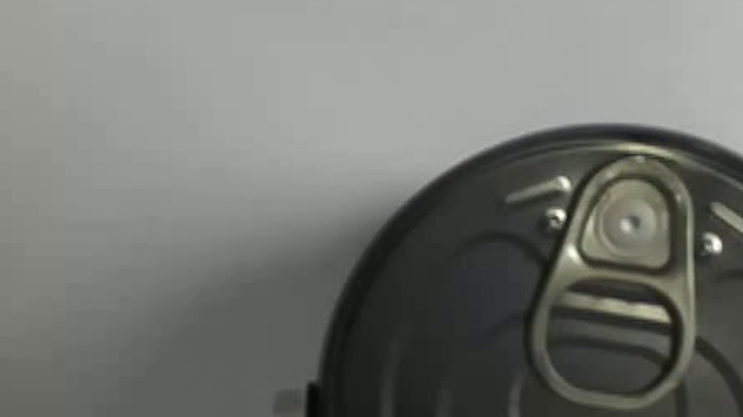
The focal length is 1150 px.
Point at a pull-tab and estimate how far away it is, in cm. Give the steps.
Position in the image: (623, 265)
Edge pixels: (611, 164), (611, 409)
Apparent size = 409 - 164 = 245 px
Actual size: about 3.2 cm
Distance = focal length * actual size / apparent size = 1150 * 3.2 / 245 = 15.0 cm
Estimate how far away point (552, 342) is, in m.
0.147
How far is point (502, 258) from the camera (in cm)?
15.0
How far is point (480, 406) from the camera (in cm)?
14.8
